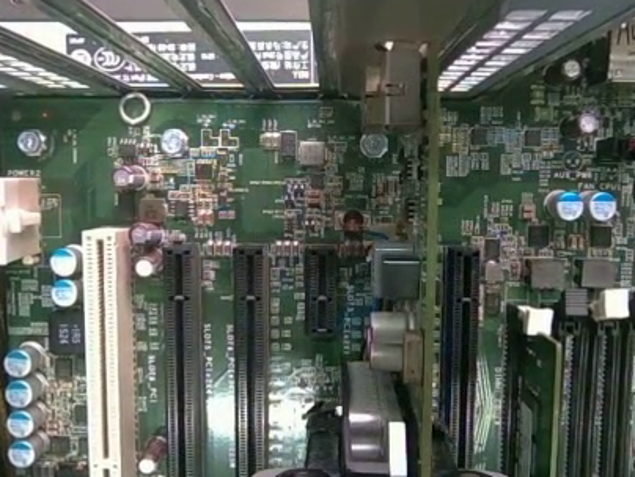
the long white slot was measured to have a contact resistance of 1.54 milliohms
Is it the green motherboard at pixel (244,191) or the point at (266,41) that's farther from the camera?

green motherboard at pixel (244,191)

From the green motherboard at pixel (244,191), how far is the point at (266,41)? Report lengths in millimetres. Leave out the unit.

70

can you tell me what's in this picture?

it's the inside of a computer, with a green circuit board full of slots, capacitors and chips, and a card standing upright in the middle.

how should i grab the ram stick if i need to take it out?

release the clips, hold it by the edges

For this image, determine the depth of the point at (58,406). Report lengths in millimetres. Leave out the unit.

189

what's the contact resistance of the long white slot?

1.54 milliohms

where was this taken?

inside an open computer case

